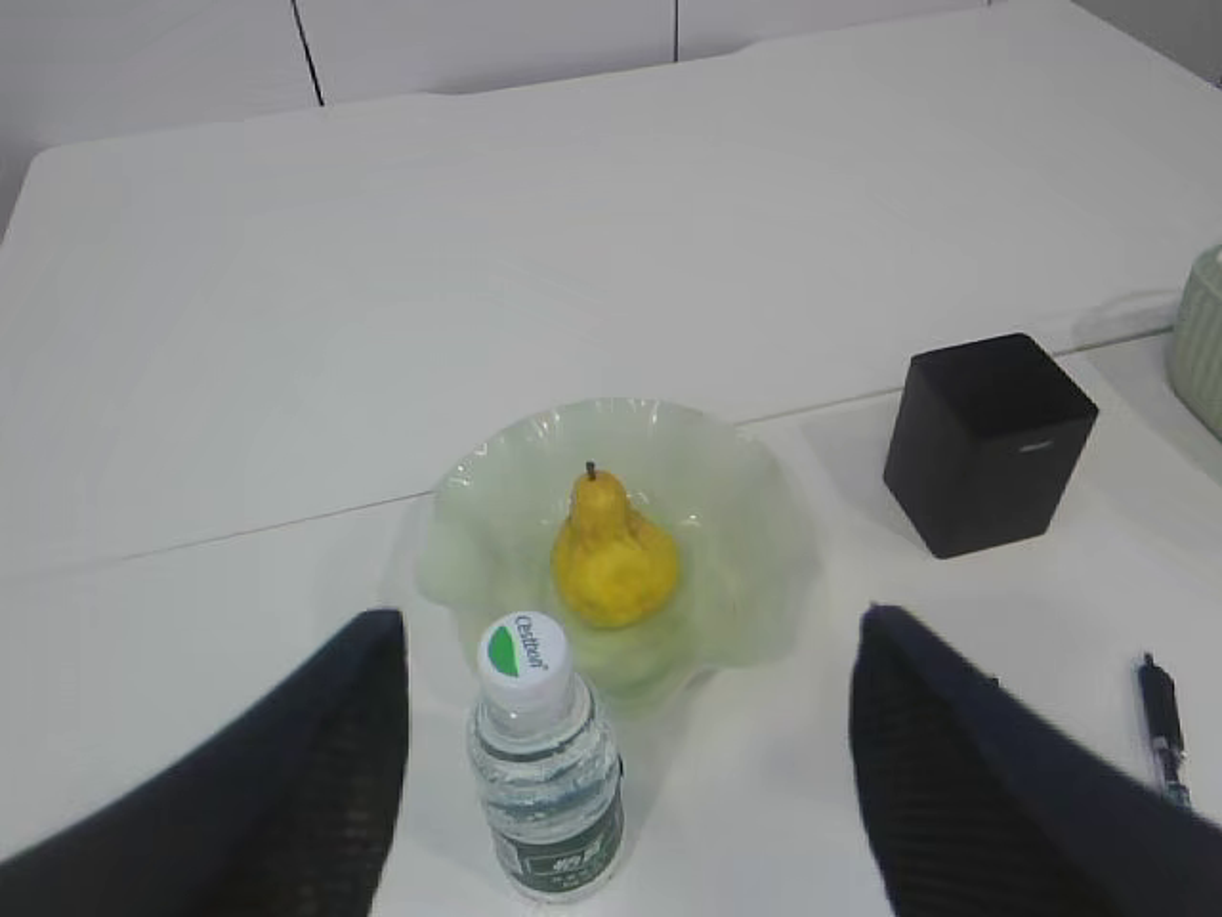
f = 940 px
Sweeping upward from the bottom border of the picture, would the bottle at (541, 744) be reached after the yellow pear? no
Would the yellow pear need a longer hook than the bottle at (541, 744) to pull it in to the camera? yes
